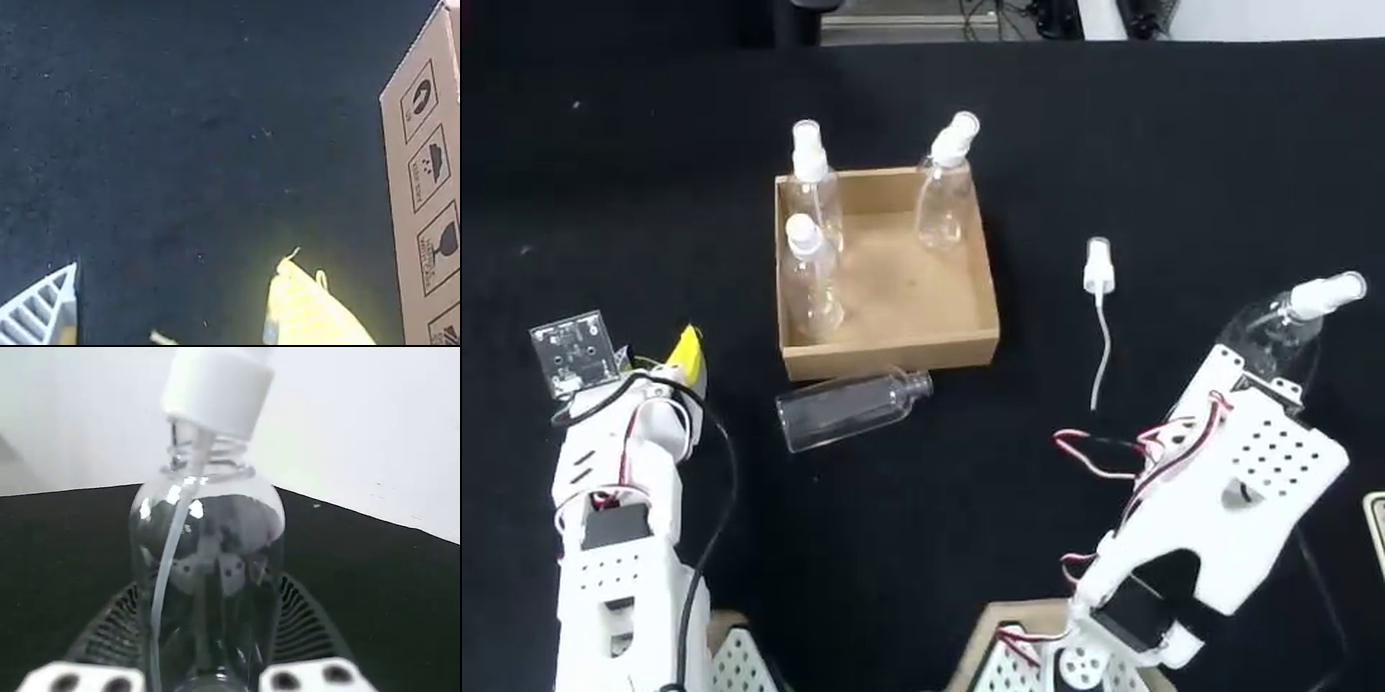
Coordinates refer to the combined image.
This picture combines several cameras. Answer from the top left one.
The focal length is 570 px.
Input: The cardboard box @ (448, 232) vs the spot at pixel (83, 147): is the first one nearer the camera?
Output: Yes
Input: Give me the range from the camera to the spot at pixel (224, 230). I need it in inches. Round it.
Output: Approximately 8 inches
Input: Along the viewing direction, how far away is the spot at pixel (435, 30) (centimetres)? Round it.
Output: Approximately 22 centimetres
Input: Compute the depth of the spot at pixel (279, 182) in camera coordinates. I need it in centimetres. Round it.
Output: Approximately 22 centimetres
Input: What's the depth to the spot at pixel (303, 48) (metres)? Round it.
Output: Approximately 0.27 metres
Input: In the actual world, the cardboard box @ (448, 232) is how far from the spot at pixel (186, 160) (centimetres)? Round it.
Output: Approximately 9 centimetres
